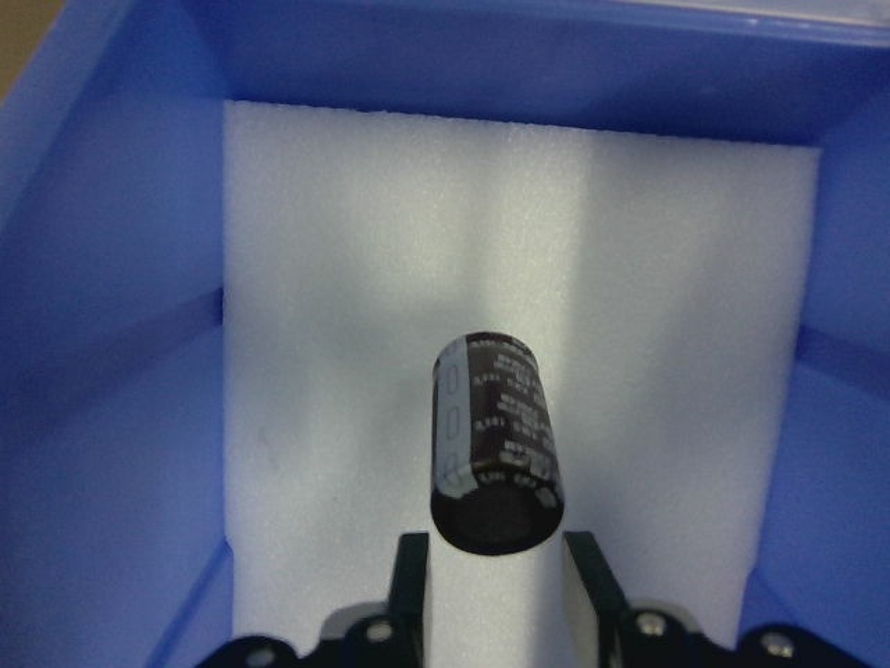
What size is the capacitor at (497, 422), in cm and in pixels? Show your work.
Actual size: about 5.6 cm
Endpoints: (497, 333), (497, 554)
Size in the image = 554 - 333 = 221 px
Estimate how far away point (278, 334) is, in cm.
20.2
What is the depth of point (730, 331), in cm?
20.6
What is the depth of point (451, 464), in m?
0.139
